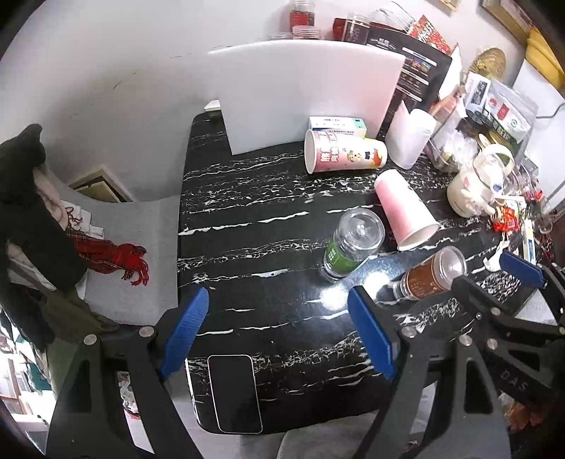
Prompt: Estimate the camera's range to the white cup at (410, 138). In inches, please. Digits only.
Response: 14.6

Prompt: Say the depth of the printed pink cup at (344, 151). In inches, please. Digits only.
Response: 14.8

Prompt: Tell me the distance from the camera to pixel (132, 308). In inches, please. Digits only.
Response: 22.9

